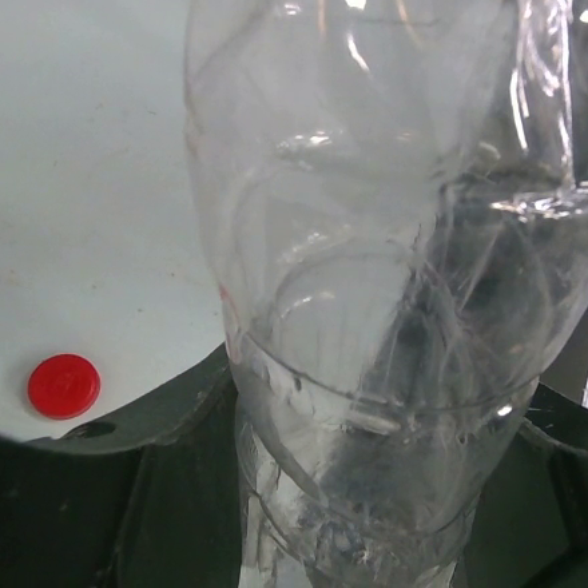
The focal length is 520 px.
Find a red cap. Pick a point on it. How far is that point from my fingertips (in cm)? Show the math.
Where the fingertips would meet: at (356, 333), depth ≈ 14.9 cm
Red cap: at (66, 381), depth ≈ 25.9 cm
Ahead = object depth - fingertip depth = 25.9 - 14.9 = 11.0 cm
Right of the fingertips ≈ -14.6 cm
Down from the fingertips ≈ 3.7 cm
Distance = sqrt(ahead^2 + right^2 + down^2) = sqrt(11.0^2 + (-14.6)^2 + 3.7^2) = 18.7 cm
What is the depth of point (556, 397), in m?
0.090
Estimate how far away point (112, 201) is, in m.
0.311
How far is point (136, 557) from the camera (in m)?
0.067
